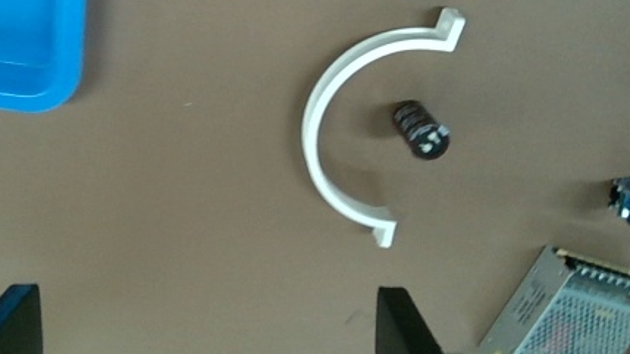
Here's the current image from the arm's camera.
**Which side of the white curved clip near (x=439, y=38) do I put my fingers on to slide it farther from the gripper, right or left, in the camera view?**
left

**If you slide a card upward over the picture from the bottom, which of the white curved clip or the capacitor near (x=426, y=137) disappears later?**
the white curved clip

